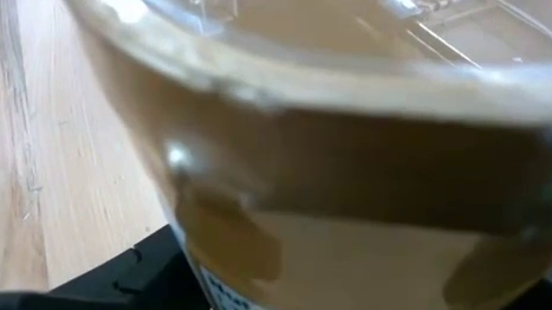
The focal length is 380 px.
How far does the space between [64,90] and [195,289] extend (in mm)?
163

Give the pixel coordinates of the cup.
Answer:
[364,140]

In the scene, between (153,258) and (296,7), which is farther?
(296,7)

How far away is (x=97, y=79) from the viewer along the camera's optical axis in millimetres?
204

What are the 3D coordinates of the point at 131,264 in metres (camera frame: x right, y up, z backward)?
(-0.025, -0.019, -0.069)

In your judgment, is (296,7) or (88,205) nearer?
(88,205)

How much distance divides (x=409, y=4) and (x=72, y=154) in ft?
0.671

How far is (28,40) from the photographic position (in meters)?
0.235

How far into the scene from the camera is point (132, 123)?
0.181 meters

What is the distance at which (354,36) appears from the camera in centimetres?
22.0

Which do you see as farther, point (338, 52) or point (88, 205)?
point (338, 52)

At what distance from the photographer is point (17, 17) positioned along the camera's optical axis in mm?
256

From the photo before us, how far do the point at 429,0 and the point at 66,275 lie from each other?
0.238 meters

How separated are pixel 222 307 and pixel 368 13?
0.204 m

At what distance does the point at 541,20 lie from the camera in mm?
217

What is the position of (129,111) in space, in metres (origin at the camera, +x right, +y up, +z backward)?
(-0.069, 0.020, -0.185)

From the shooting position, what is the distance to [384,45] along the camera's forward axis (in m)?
0.214

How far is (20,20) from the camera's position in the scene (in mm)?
252
